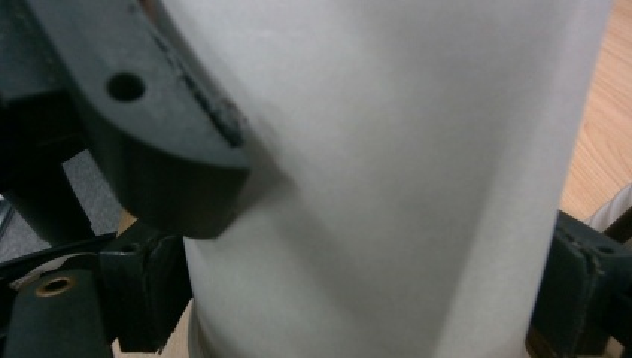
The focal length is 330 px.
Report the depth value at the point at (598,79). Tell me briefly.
In camera coordinates, the point at (598,79) has a depth of 29.9 cm.
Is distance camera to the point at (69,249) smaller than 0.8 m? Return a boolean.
true
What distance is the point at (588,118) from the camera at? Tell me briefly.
Measured from the camera, the point at (588,118) is 26.6 cm away.
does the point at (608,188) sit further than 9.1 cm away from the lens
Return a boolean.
true
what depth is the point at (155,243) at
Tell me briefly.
Seen from the camera, the point at (155,243) lies at a depth of 8.0 cm.
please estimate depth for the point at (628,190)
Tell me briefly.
The depth of the point at (628,190) is 13.4 cm.
